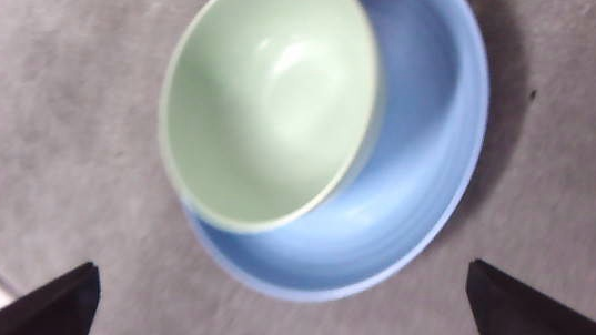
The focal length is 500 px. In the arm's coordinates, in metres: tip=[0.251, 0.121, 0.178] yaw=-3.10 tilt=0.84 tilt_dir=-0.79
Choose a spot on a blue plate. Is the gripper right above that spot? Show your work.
Blue plate: at (354, 241)
Where the gripper would land: (473, 274)
Offset right in the image ≈ -0.060 m
Offset up in the image ≈ 0.017 m
Image right, in the arm's axes = (cos(yaw), sin(yaw)) = (cos(-3.10), sin(-3.10)) = (-0.999, -0.042)
Image up, in the arm's axes = (-sin(yaw), cos(yaw)) = (0.042, -0.999)
Move = offset right * image right + offset up * image up = -0.060 * (-0.999, -0.042) + 0.017 * (0.042, -0.999) = (0.061, -0.014) m
New position = tip + move = (0.251, 0.121) + (0.061, -0.014) = (0.312, 0.107) m
Length of the move = sqrt(0.061^2 + (-0.014)^2) = 0.063 m
Lined up (within 0.02 m)? 0.063 >= 0.02, so no
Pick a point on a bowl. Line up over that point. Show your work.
Bowl: at (270, 100)
Where the gripper would land: (473, 274)
Offset right in the image ≈ -0.115 m
Offset up in the image ≈ 0.107 m
Image right, in the arm's axes = (cos(yaw), sin(yaw)) = (cos(-3.10), sin(-3.10)) = (-0.999, -0.042)
Image up, in the arm's axes = (-sin(yaw), cos(yaw)) = (0.042, -0.999)
Move = offset right * image right + offset up * image up = -0.115 * (-0.999, -0.042) + 0.107 * (0.042, -0.999) = (0.119, -0.102) m
New position = tip + move = (0.251, 0.121) + (0.119, -0.102) = (0.370, 0.019) m
Length of the move = sqrt(0.119^2 + (-0.102)^2) = 0.157 m
Lined up before the move (within 0.02 m)? 0.157 >= 0.02, so no
